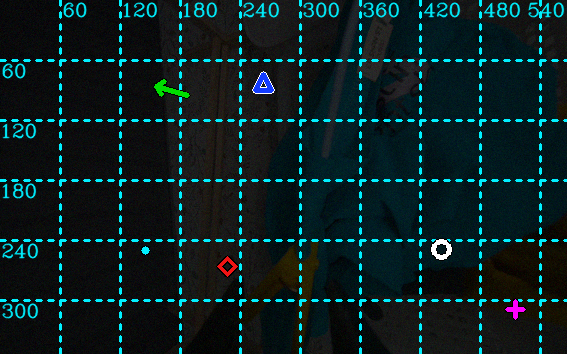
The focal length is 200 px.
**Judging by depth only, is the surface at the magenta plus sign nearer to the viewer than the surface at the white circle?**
no

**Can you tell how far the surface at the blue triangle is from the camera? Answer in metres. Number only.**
0.41

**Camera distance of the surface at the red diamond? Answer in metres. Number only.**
0.44

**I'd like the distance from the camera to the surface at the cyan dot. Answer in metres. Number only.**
0.49

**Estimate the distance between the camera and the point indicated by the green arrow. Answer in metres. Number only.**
0.58

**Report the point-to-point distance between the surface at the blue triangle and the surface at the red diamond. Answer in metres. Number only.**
0.37

